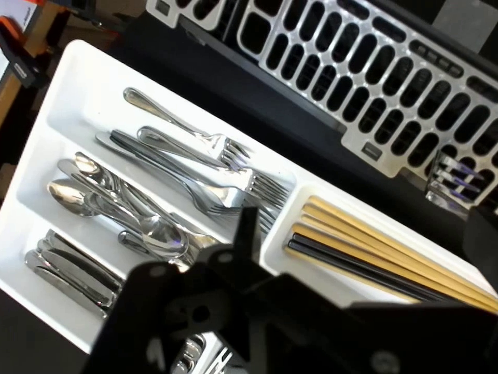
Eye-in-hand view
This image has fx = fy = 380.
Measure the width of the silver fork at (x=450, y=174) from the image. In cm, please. about 2.8 centimeters
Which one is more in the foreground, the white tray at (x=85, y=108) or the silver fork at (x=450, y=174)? the silver fork
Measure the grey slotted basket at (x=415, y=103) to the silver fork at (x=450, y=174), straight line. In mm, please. about 47 millimeters
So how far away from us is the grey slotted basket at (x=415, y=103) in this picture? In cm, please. about 21.9 centimeters
